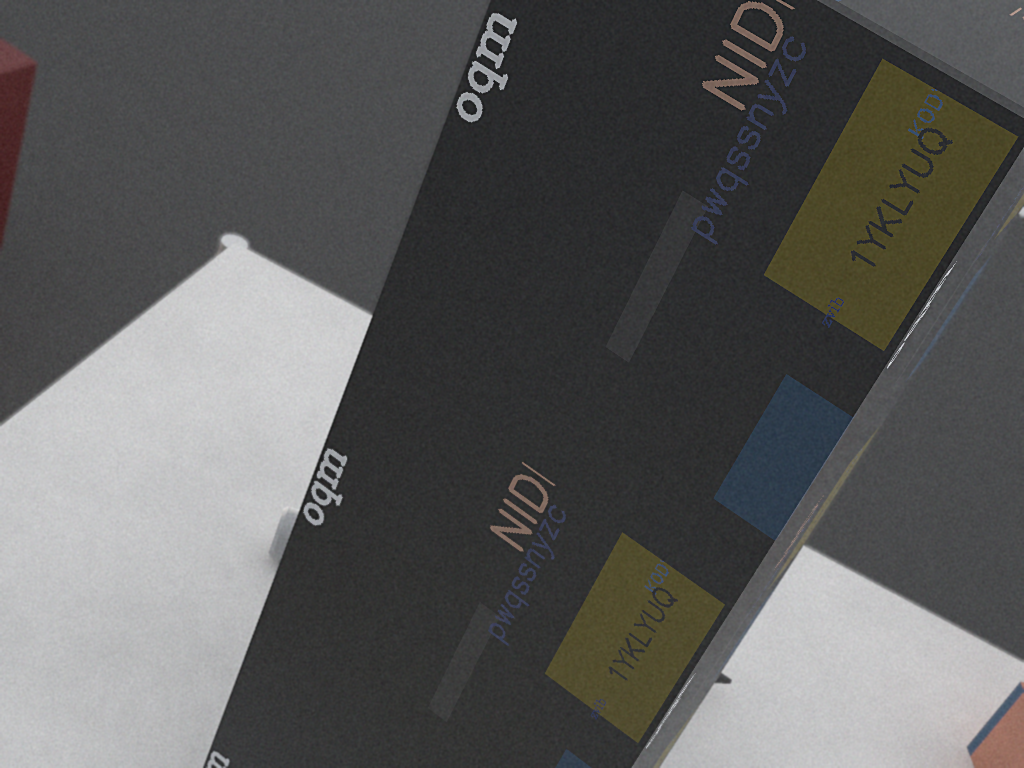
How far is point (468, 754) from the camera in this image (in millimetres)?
245

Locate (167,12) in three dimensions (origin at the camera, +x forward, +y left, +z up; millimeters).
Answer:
(3770, 865, 933)

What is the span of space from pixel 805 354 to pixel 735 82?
0.035 m

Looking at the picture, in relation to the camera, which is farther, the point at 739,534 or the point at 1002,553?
the point at 1002,553

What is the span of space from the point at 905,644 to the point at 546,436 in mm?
260

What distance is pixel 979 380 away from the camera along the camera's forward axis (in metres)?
3.778

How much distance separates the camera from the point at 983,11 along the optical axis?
19.1 cm

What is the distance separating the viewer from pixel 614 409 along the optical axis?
0.206m

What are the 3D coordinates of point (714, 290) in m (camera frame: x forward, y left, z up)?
(0.192, -0.026, 0.012)

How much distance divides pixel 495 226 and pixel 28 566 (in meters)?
0.188

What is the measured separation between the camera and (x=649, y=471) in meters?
0.207

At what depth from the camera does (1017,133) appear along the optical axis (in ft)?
0.545

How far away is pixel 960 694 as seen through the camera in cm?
43.0

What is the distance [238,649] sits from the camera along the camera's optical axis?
34.8 centimetres

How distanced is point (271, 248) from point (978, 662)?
2.761 meters

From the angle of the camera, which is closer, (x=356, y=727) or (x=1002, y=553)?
(x=356, y=727)

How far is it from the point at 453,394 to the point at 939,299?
0.070 meters

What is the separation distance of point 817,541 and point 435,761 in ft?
9.236

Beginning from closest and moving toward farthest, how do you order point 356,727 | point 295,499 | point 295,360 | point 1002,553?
point 356,727, point 295,499, point 295,360, point 1002,553

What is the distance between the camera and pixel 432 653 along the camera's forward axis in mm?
241

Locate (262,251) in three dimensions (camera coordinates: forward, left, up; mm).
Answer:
(3087, 513, 272)

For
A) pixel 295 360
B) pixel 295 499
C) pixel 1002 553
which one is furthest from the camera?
pixel 1002 553
